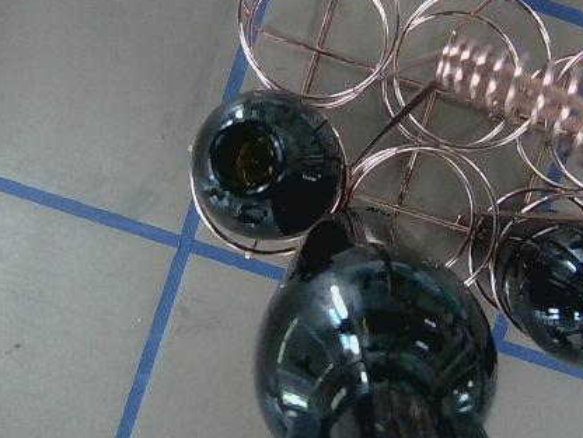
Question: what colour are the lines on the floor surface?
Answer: Blue

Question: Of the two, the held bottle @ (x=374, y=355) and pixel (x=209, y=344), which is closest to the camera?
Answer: The held bottle @ (x=374, y=355)

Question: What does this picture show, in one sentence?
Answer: A close view from above of dark glossy bottles and a copper-coloured wire rack on a grey surface with blue lines.

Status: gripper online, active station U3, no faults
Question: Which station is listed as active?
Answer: The active station is U3.

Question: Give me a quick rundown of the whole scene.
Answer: A copper-coloured wire rack with round loops sits on a grey surface marked with blue lines. Dark, glossy bottles sit in some of the loops, and other loops are empty. Another dark, shiny rounded object is close to the camera at the bottom of the frame.

